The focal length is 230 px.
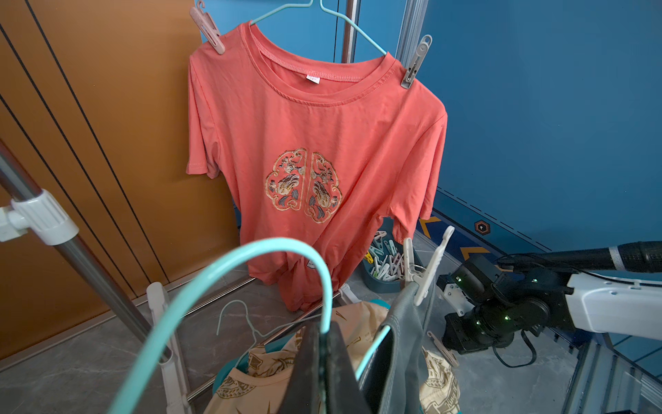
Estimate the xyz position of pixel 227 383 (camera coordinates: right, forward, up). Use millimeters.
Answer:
(-151, 363, -264)

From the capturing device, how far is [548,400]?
0.48 metres

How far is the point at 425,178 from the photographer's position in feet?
1.18

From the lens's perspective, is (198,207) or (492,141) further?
(492,141)

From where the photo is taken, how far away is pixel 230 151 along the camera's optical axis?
435 mm

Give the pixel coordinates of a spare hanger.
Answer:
[249, 323]

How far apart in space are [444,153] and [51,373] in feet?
3.50

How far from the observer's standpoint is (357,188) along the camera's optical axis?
1.313 feet

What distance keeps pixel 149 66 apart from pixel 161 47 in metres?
0.04

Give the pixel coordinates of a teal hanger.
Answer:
(251, 251)

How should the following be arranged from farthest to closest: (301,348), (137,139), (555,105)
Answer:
1. (555,105)
2. (137,139)
3. (301,348)

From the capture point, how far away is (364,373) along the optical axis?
0.10 m

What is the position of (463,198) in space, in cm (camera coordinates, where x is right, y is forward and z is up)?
(44.5, 73.5, 1.4)

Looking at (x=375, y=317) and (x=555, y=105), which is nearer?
(x=375, y=317)

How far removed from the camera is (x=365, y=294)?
24.72 inches

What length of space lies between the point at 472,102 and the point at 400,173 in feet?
1.45

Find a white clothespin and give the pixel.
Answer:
(430,270)

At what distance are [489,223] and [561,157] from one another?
0.23 meters

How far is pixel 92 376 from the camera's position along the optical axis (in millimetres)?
451

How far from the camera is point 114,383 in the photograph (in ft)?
1.46
